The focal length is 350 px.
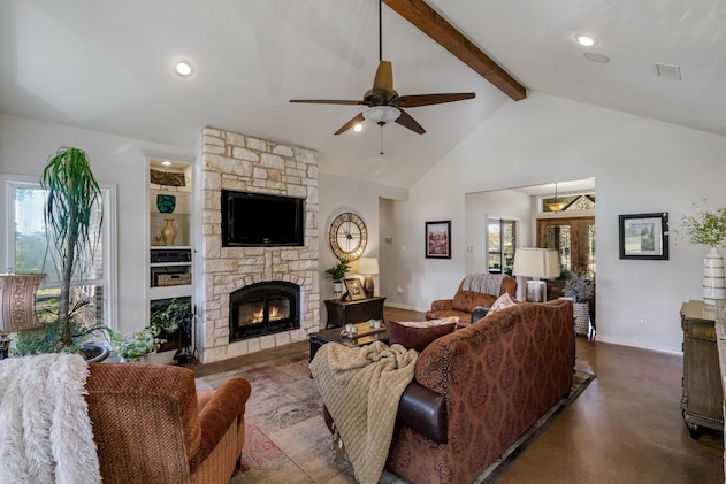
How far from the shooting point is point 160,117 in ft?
13.0

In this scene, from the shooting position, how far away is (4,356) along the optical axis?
2477 mm

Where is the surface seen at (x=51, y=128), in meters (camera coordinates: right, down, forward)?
(-3.28, -1.20, 3.67)

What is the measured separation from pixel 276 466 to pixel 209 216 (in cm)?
300

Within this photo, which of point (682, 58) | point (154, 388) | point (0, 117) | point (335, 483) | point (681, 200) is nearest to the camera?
point (154, 388)

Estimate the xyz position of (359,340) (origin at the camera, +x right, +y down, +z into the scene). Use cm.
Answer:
(-3, 95, 334)

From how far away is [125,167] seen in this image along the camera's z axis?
4123 millimetres

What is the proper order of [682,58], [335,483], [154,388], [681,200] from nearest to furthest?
1. [154,388]
2. [335,483]
3. [682,58]
4. [681,200]

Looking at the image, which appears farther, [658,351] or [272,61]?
[658,351]

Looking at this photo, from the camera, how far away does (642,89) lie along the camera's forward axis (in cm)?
352

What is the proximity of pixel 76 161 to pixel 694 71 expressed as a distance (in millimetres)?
4660

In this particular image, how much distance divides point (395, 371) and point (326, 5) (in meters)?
3.20

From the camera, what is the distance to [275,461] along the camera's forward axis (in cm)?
229

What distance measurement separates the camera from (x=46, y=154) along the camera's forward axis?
3.65 metres

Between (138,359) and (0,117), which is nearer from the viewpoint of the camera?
(138,359)

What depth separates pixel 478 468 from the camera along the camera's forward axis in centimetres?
205

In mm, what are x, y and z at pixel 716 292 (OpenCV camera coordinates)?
(2980, 427, 2913)

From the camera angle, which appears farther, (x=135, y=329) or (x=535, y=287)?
(x=535, y=287)

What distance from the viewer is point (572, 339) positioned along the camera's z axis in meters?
3.22

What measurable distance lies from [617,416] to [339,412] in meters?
2.39

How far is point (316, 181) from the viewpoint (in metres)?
5.41

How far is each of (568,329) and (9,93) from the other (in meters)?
5.59

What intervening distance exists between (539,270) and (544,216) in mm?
4766
